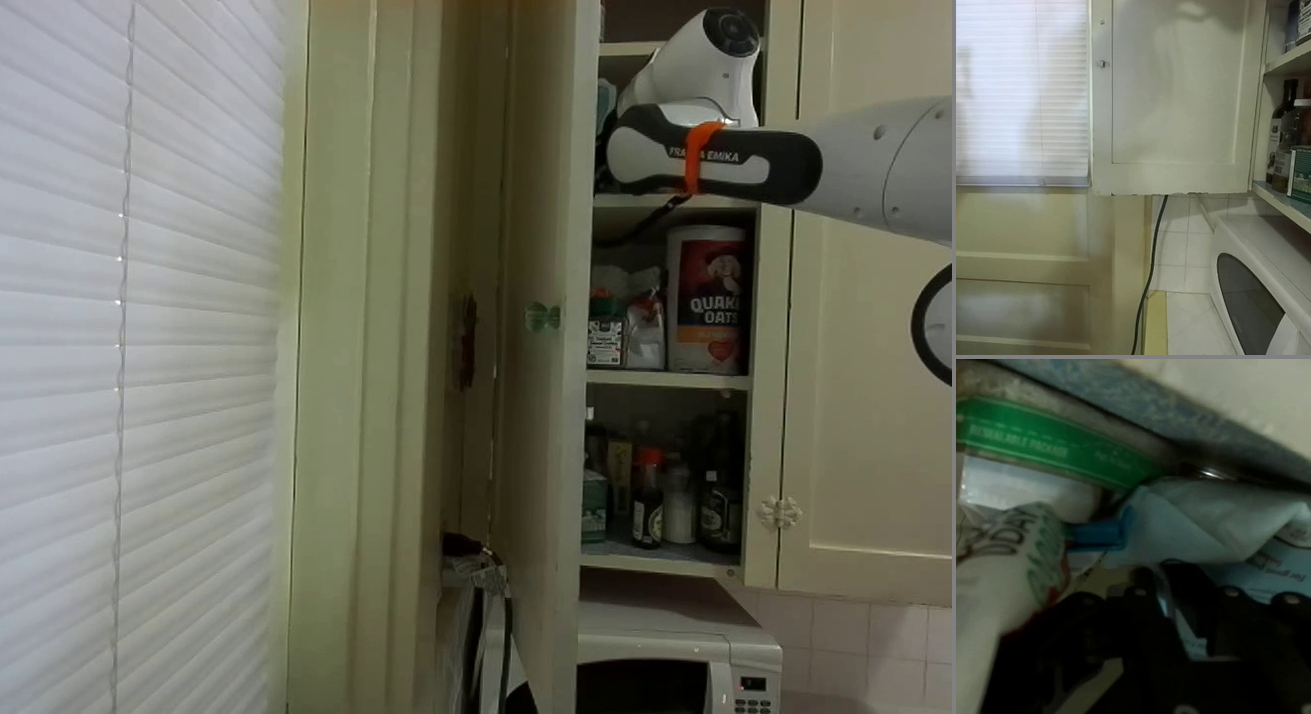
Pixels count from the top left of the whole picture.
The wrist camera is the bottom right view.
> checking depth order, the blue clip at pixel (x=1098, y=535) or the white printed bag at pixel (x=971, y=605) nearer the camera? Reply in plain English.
I'd say the white printed bag.
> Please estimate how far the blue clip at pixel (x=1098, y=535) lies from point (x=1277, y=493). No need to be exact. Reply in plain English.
My estimate is 7 cm.
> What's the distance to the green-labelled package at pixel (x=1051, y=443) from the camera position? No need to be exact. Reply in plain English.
That's 12 cm.
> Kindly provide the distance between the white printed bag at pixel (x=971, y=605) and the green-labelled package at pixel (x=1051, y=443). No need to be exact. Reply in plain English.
roughly 6 cm
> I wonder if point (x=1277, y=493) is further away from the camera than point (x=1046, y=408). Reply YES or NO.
YES
